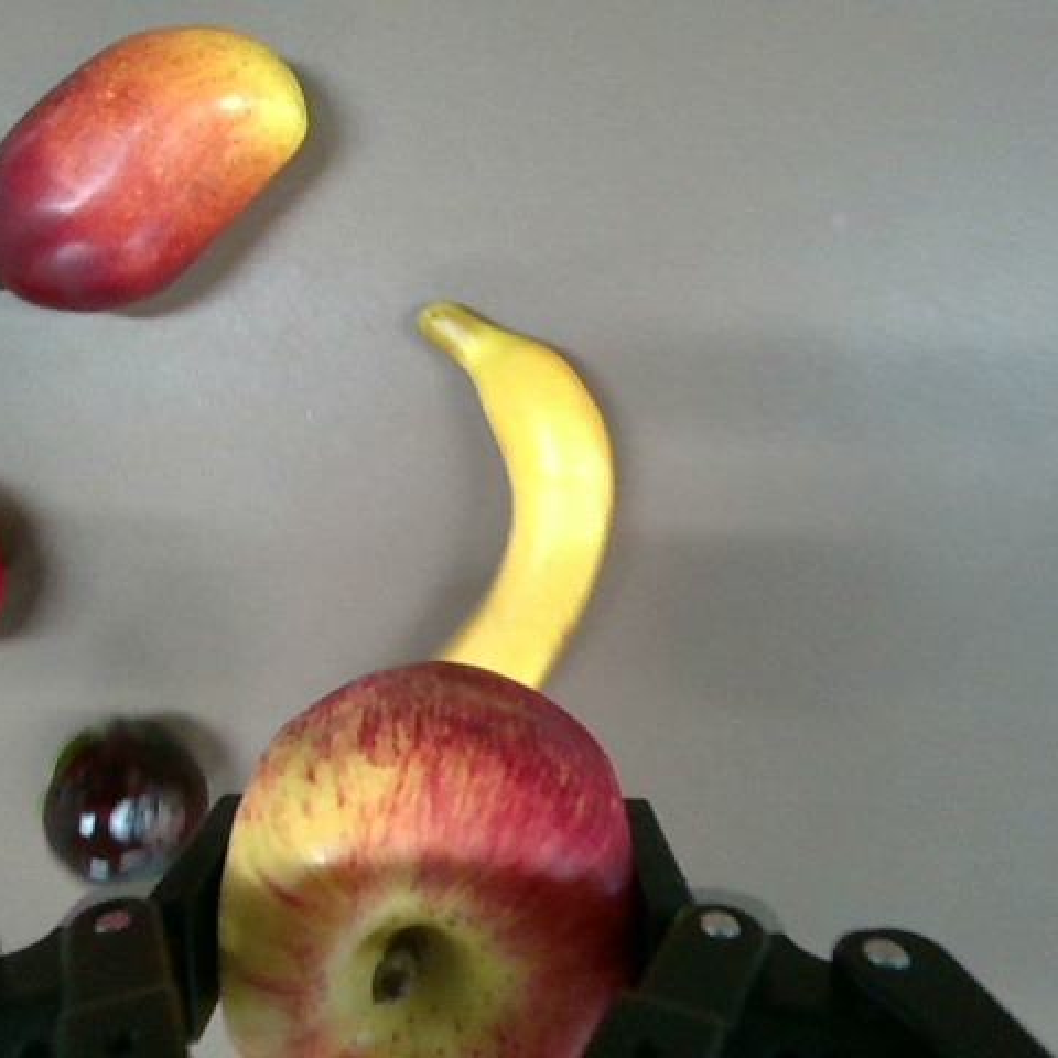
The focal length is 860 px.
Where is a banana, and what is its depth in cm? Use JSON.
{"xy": [536, 402], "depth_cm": 29.7}
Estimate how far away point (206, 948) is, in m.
0.128
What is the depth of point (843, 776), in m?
0.358
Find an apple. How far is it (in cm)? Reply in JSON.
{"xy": [428, 876], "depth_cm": 12.1}
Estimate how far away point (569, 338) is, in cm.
32.4
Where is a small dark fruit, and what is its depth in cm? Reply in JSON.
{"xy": [124, 799], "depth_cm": 31.5}
